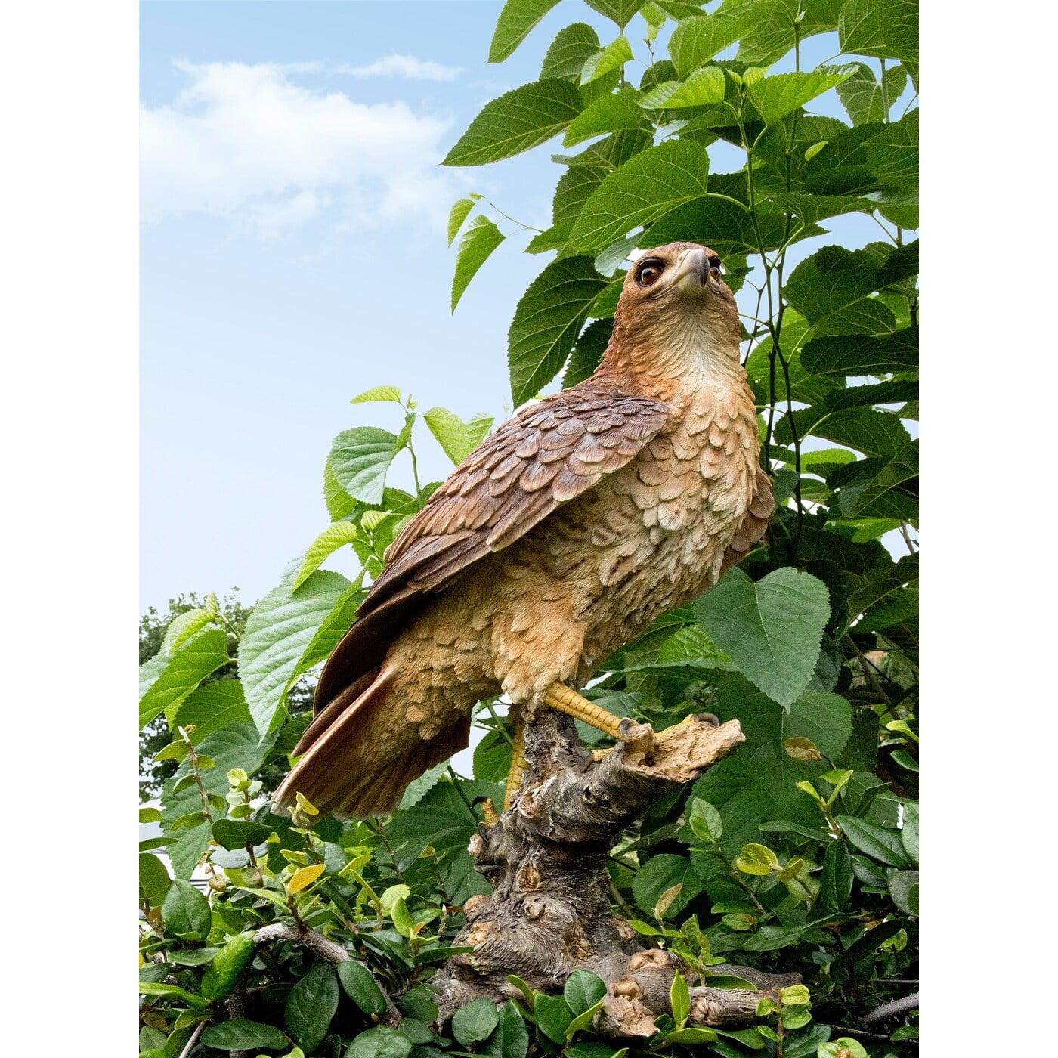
the large green leaf at 767,764 real width = 97 millimeters
d(the hawk statue at 549,547, the large green leaf at 767,764) = 219 millimeters
